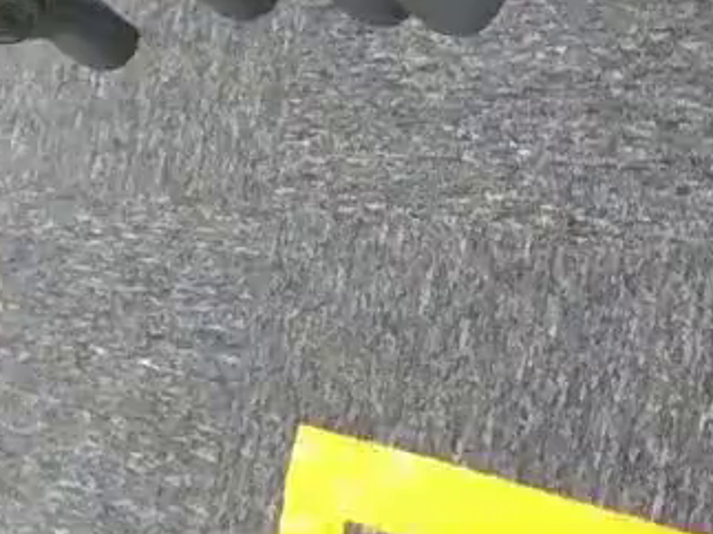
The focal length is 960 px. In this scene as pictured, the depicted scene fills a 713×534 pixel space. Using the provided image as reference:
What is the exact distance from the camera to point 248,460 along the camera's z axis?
27.86 inches

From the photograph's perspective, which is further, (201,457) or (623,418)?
(201,457)

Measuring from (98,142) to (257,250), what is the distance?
220 mm

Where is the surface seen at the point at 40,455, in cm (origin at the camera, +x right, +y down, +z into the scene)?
(-28.6, 17.1, 83.6)

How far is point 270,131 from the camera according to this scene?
2.440 feet

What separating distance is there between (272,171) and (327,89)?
0.243ft

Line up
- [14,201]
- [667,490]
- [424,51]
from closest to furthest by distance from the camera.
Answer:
1. [667,490]
2. [424,51]
3. [14,201]

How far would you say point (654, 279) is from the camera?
0.571 metres

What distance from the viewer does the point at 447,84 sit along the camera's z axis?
664mm

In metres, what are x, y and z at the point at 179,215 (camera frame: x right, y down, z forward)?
(-0.147, -0.042, 0.782)

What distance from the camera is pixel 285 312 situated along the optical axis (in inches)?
27.93

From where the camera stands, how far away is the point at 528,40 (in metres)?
0.637

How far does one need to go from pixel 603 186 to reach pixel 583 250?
40 mm

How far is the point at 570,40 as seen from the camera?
0.622m

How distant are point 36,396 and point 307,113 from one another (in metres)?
0.367

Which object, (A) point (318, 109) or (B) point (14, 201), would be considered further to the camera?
(B) point (14, 201)

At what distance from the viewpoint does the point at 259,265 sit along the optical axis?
2.395 feet

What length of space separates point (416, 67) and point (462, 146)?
0.072m

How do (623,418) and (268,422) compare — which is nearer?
(623,418)

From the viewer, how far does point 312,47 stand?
732 mm

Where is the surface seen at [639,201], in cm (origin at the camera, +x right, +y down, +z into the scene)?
(16.3, -3.7, 58.2)

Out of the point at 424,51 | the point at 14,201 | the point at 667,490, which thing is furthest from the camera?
the point at 14,201

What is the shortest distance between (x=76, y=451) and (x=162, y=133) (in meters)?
0.285
